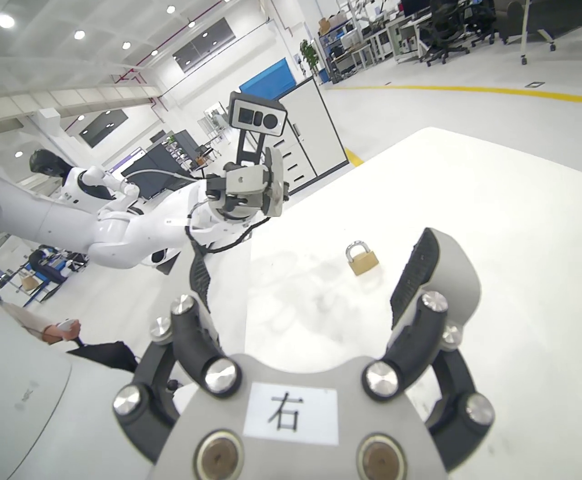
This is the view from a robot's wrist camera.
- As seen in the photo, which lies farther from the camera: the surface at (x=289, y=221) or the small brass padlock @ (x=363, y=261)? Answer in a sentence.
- In terms of distance to the camera, between the surface at (x=289, y=221) and the small brass padlock @ (x=363, y=261) the larger belongs to the surface at (x=289, y=221).
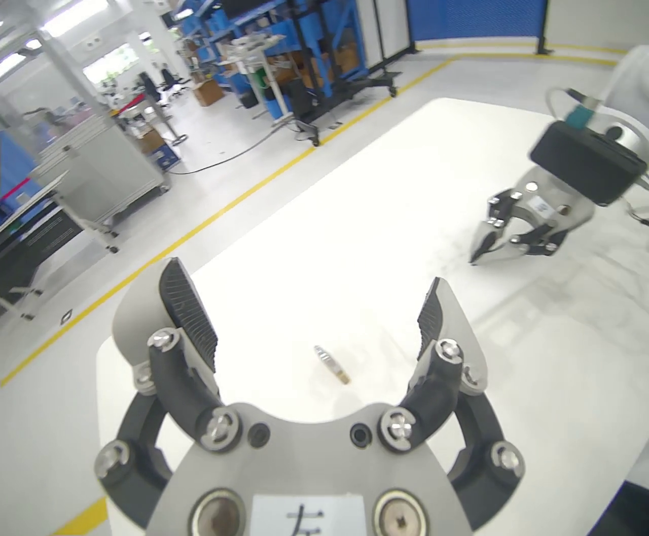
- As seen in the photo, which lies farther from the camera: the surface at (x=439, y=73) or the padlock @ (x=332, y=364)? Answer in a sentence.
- In terms of distance to the camera, between the surface at (x=439, y=73) and the padlock @ (x=332, y=364) the larger belongs to the surface at (x=439, y=73).
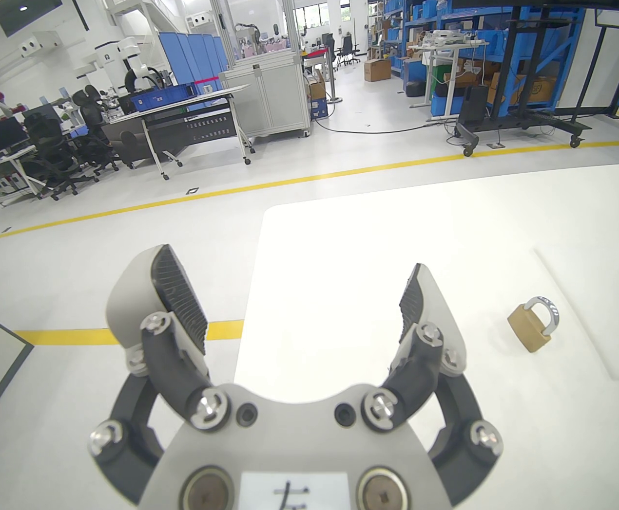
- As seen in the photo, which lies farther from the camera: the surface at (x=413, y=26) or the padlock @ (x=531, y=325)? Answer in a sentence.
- In terms of distance to the camera, between the surface at (x=413, y=26) and the padlock @ (x=531, y=325) the larger belongs to the surface at (x=413, y=26).
